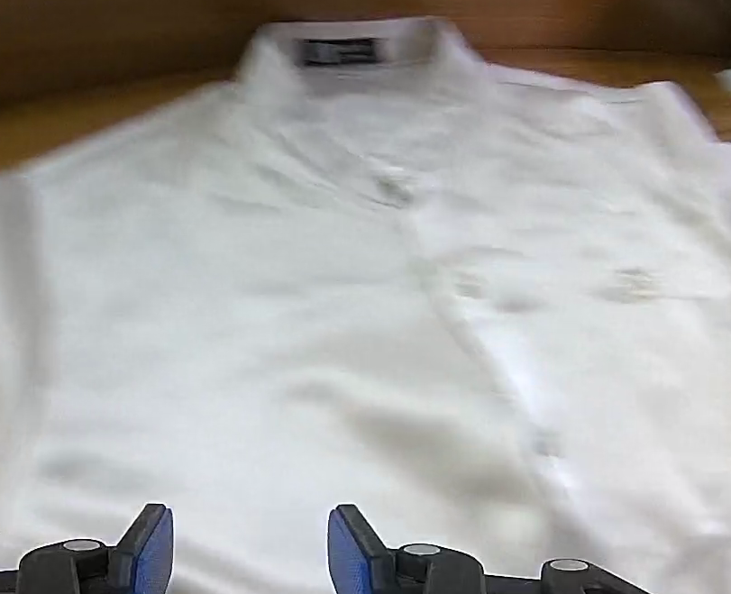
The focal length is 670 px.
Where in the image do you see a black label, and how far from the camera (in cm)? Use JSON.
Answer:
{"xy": [338, 52], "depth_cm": 40.1}

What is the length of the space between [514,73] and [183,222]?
0.25 meters

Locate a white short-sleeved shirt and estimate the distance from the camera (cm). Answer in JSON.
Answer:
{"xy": [261, 314], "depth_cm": 29.0}

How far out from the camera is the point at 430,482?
26.2cm

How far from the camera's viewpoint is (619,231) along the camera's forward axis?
0.37 metres

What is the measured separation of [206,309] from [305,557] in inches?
4.51

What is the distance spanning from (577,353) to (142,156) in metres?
0.24

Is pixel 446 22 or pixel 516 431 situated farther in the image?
pixel 446 22

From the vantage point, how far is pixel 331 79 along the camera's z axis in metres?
0.39

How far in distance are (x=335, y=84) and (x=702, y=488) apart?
298mm

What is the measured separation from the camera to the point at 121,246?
0.30 metres

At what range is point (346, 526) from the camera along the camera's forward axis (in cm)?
12.3

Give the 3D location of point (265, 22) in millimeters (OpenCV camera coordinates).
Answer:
(-55, -165, 381)

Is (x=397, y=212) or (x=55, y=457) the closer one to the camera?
(x=55, y=457)

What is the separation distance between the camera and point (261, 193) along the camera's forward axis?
1.073 feet

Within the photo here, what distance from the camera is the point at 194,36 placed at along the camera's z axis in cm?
36.9

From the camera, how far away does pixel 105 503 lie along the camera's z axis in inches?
9.07

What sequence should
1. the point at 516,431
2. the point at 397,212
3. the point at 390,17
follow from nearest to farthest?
1. the point at 516,431
2. the point at 397,212
3. the point at 390,17

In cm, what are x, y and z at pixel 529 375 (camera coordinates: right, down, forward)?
(7.5, 3.4, 30.2)
